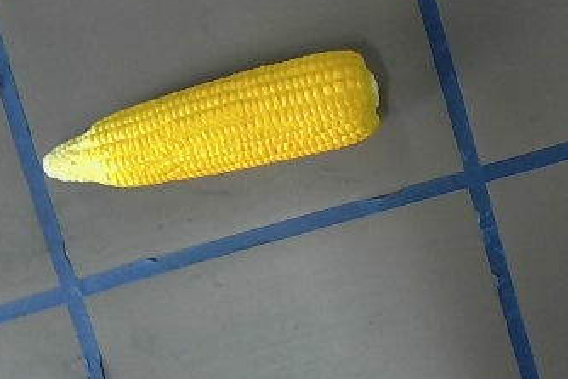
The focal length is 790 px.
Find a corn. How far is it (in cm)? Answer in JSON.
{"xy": [306, 106], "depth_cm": 39.8}
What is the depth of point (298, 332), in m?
0.451
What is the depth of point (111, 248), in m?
0.451
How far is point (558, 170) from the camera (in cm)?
44.2
